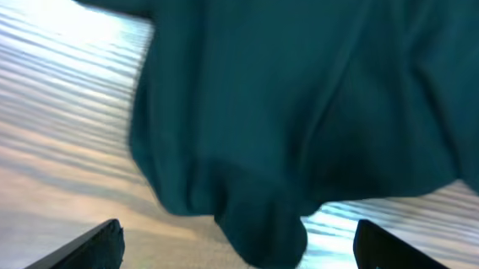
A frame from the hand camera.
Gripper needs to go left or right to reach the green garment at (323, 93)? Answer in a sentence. The lateral correction needed for the green garment at (323, 93) is to the right.
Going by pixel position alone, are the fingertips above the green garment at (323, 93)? No.
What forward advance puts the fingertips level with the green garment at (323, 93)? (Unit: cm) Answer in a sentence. The remaining forward travel before the fingers are even with the green garment at (323, 93) is 14.4 cm.
